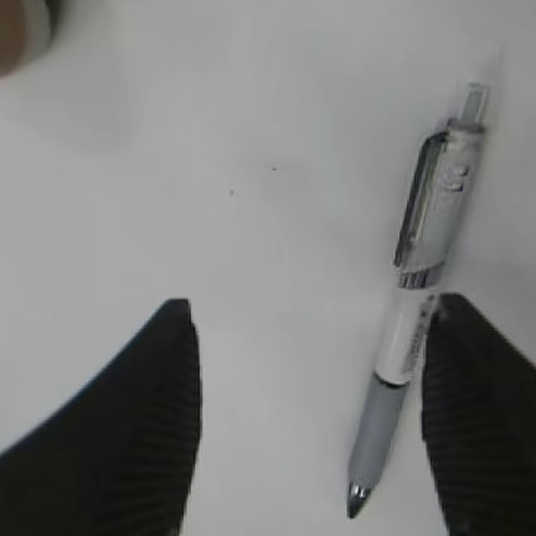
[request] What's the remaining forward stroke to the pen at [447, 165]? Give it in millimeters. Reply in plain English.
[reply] 89 mm.
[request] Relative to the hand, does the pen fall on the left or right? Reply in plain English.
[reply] Right, no doubt.
